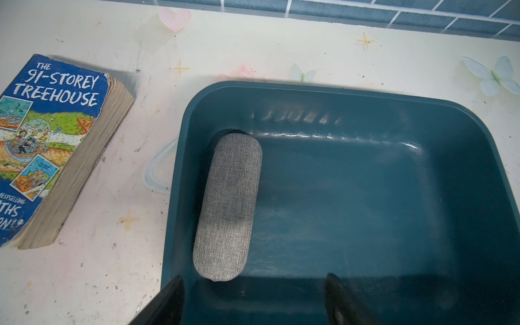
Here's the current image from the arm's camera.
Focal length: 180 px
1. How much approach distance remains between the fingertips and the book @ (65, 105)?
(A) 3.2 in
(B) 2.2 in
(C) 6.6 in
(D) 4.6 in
C
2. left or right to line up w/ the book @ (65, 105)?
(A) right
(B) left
B
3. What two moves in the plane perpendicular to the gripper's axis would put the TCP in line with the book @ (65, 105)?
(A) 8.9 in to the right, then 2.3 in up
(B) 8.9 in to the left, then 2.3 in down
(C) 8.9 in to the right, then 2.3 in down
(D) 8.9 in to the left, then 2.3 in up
D
